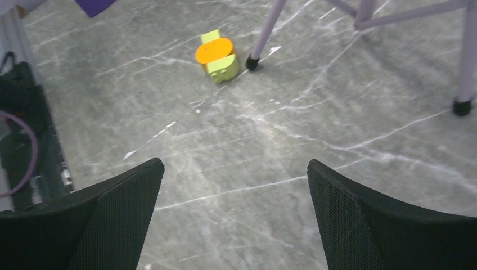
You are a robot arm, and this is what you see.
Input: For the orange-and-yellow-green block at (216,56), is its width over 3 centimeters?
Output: Yep
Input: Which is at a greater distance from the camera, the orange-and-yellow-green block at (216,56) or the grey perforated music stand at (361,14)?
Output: The orange-and-yellow-green block
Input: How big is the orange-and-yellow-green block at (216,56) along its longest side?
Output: 8.4 centimeters
